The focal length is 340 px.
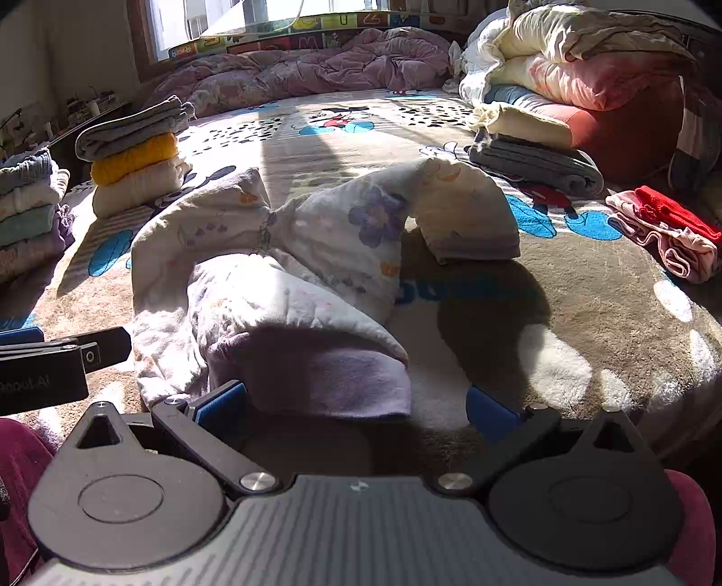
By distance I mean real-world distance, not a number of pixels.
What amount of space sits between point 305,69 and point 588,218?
1362mm

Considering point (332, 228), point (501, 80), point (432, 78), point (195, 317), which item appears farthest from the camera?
point (432, 78)

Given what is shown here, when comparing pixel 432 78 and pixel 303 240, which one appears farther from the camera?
pixel 432 78

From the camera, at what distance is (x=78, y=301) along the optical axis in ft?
1.094

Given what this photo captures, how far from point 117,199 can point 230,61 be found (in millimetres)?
1262

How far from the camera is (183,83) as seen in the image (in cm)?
123.2

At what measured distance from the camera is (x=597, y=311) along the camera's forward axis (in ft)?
0.882

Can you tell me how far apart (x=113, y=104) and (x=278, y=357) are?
2133 millimetres

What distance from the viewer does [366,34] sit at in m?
1.268

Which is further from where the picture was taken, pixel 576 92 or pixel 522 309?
pixel 576 92

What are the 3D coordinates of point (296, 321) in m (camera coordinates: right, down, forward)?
(-0.035, 0.009, 0.195)

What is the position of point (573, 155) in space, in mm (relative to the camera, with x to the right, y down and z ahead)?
(391, -270, 471)

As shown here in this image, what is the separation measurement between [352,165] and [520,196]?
0.280m

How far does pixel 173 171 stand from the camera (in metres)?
0.534

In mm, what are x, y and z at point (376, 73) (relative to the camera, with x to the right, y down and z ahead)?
(86, -1018, 1224)

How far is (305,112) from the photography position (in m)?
0.938

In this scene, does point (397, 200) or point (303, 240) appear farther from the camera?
point (303, 240)

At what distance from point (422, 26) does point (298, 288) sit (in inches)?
71.66

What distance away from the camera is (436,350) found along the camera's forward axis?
25.8cm

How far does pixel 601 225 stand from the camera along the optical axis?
1.236ft

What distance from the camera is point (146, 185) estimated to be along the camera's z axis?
52.1 cm

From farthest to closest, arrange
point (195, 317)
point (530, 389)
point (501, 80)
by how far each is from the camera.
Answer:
1. point (501, 80)
2. point (195, 317)
3. point (530, 389)

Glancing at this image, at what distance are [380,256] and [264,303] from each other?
11.0 cm
